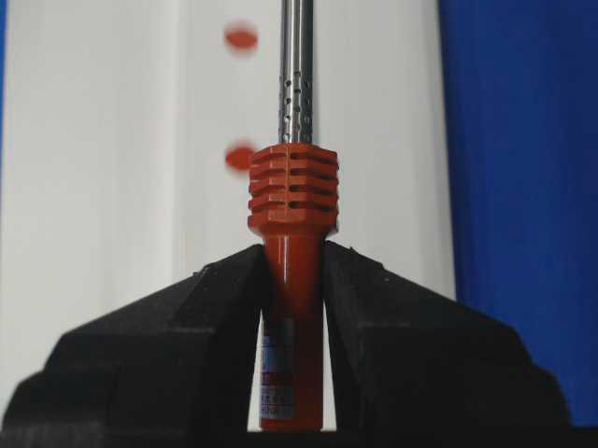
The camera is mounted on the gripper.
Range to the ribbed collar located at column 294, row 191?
0.152 meters
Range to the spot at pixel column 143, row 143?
0.300 meters
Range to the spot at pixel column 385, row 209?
0.311 meters
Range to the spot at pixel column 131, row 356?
0.076 meters
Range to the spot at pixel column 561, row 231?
0.328 meters
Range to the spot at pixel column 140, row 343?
0.079 meters
